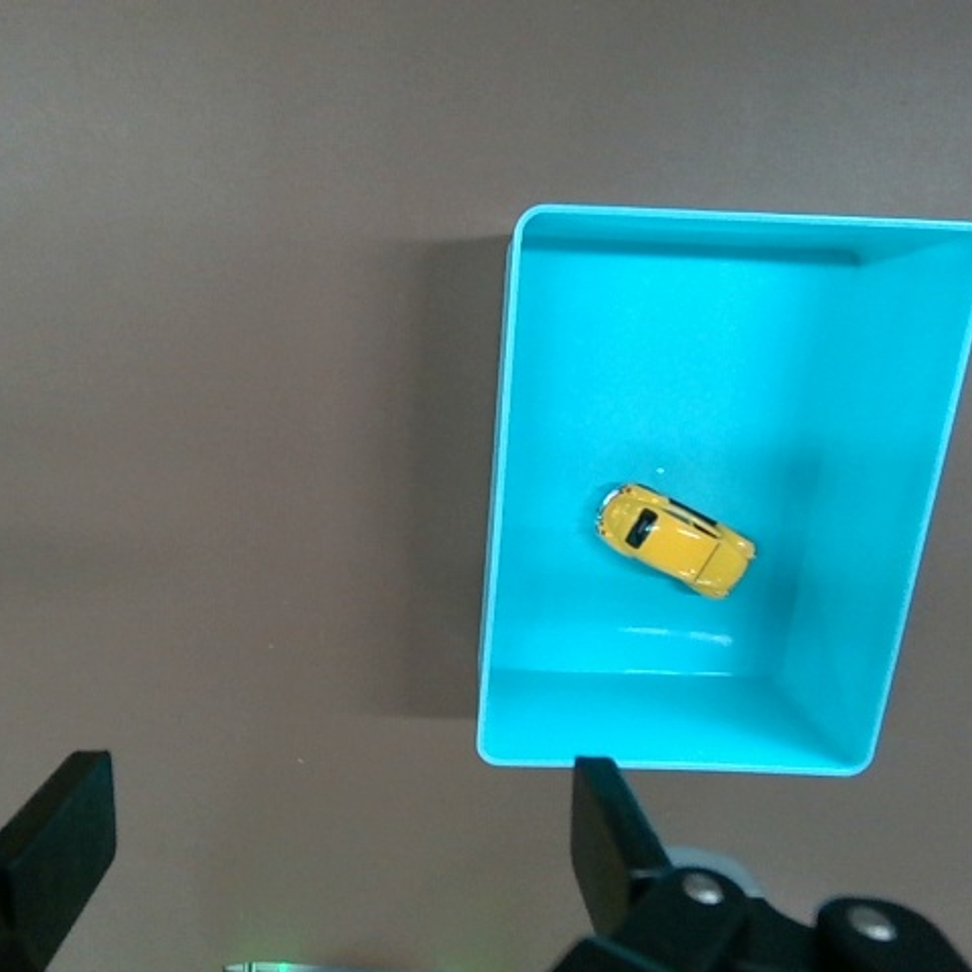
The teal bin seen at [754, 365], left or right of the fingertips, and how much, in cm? right by 24.2 cm
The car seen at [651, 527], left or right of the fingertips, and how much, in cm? right by 17.2 cm
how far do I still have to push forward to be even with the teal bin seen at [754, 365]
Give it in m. 0.353 m
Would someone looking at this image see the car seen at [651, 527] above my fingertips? yes
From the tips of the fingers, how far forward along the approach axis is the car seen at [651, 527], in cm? 33.3 cm
